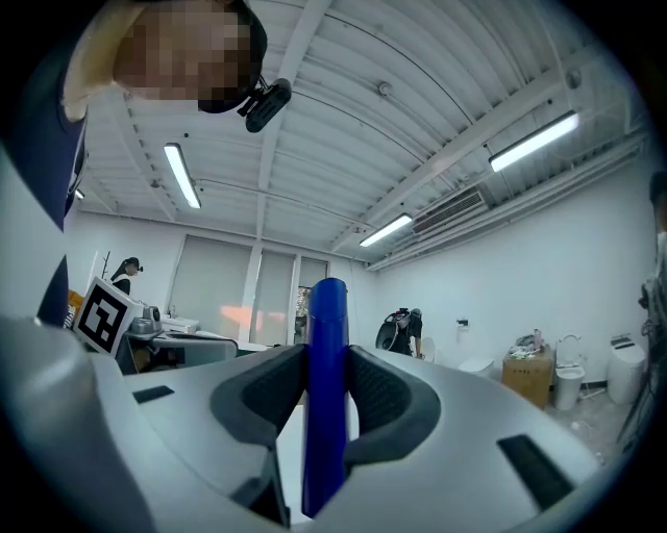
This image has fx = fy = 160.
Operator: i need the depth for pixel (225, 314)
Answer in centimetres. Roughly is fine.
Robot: I'd say 268 centimetres.
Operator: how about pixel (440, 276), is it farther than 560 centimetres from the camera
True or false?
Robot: False
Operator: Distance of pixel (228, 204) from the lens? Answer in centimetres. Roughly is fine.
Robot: Roughly 231 centimetres from the viewpoint.
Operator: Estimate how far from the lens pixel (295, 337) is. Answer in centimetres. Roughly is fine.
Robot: I'd estimate 323 centimetres.
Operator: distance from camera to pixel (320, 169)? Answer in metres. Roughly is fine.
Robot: Its depth is about 1.74 metres.
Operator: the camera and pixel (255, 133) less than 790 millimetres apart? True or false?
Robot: False
